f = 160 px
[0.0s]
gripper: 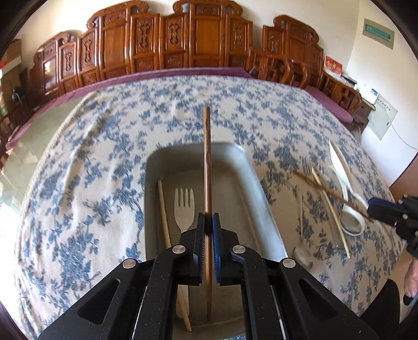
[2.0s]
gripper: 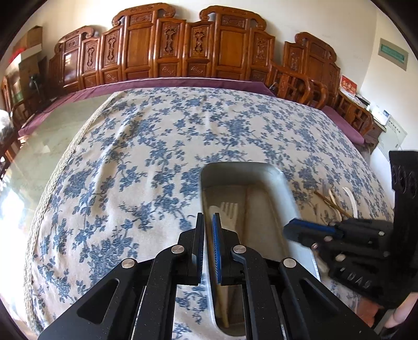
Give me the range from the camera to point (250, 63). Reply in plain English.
Somewhere near 98 cm.
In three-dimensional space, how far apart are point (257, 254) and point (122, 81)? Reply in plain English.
approx 140 cm
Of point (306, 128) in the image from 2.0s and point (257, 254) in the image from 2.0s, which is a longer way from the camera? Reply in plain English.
That would be point (306, 128) in the image from 2.0s.
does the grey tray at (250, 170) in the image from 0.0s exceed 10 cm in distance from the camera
Yep
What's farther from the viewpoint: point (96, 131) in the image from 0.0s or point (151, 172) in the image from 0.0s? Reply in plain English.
It would be point (96, 131) in the image from 0.0s.
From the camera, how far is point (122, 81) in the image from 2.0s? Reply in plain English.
97 cm from the camera.
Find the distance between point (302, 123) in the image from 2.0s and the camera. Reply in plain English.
Estimated at 47 cm.
